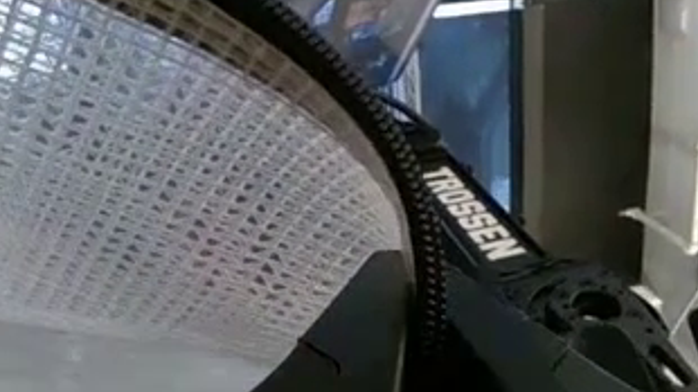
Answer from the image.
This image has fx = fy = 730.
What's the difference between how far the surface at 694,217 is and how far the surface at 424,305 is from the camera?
9.0 ft
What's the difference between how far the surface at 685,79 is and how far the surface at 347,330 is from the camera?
9.0 ft
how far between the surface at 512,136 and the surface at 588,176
1.2 ft
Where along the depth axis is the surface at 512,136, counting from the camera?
10.2 ft
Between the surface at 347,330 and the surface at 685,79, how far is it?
10.1 ft
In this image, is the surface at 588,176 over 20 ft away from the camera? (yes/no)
no
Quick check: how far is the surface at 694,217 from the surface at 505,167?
2.5 ft
